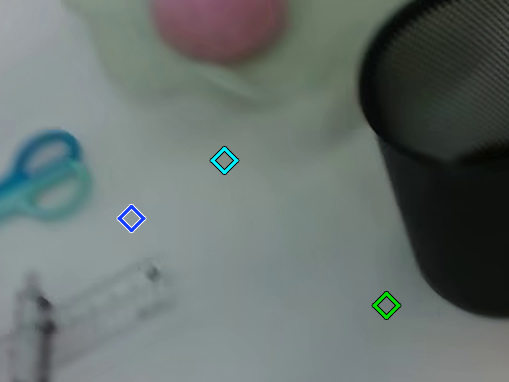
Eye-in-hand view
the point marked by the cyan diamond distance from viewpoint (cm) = 44.7
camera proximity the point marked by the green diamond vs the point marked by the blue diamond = point marked by the green diamond
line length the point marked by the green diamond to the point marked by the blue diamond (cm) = 13.0
